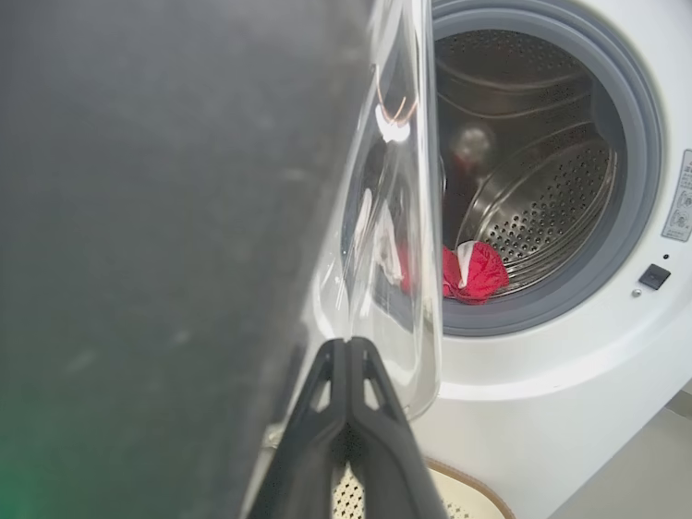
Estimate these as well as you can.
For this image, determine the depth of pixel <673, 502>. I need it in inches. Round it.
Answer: Its depth is about 34 in.
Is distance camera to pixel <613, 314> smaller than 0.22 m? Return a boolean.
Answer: false
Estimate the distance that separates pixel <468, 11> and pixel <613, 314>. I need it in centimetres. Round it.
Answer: Around 34 cm.
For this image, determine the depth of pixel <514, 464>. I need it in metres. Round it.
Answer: Roughly 0.55 m.
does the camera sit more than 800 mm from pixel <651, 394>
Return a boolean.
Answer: false
